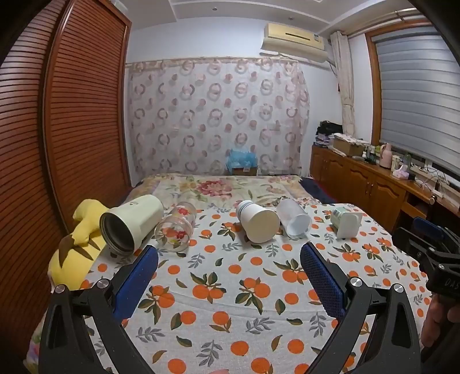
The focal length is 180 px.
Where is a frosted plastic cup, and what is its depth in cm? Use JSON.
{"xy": [294, 218], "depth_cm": 33.2}
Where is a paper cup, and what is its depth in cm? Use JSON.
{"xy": [258, 221], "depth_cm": 31.8}
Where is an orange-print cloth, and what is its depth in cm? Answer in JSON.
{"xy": [230, 302], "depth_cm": 21.4}
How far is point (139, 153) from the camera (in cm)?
206.4
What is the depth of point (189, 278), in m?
0.252
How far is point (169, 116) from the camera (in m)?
1.933
